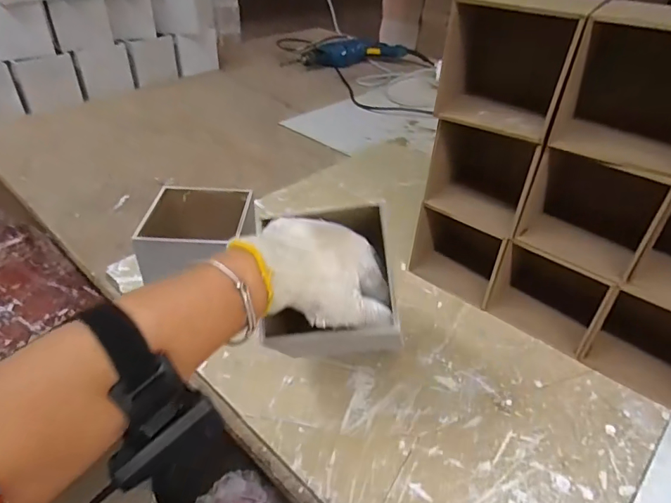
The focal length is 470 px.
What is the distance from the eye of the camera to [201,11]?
46.51 inches

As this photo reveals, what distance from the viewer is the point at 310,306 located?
1.109 feet

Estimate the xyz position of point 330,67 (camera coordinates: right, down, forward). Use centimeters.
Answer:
(-1.3, -52.6, 133.1)

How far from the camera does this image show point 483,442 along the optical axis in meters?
0.436

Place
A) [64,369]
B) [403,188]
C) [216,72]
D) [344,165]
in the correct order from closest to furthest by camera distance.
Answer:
[64,369] < [403,188] < [344,165] < [216,72]

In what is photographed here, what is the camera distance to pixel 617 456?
43.0 centimetres

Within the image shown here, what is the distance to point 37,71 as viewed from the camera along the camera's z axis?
1.029 meters

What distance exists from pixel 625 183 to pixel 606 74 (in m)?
0.109

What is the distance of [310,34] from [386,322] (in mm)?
1644

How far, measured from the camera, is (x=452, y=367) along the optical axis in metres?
0.505

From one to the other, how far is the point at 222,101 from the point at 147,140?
0.239 meters

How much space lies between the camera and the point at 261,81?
1.239 m

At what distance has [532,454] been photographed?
0.430 m

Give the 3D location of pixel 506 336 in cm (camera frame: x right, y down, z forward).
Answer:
(19.8, 9.9, 54.2)

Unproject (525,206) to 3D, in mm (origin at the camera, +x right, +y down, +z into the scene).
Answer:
(197, -47, 483)

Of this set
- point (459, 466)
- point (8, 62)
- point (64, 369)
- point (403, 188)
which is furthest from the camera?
point (8, 62)

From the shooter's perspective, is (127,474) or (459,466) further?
(459,466)

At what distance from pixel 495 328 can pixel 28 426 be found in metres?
0.470

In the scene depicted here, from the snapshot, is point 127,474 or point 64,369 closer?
point 64,369

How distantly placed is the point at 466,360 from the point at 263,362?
22.1cm

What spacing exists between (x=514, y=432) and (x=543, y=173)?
9.95 inches

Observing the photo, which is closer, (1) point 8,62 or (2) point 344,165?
(2) point 344,165

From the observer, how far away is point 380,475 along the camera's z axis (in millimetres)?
409
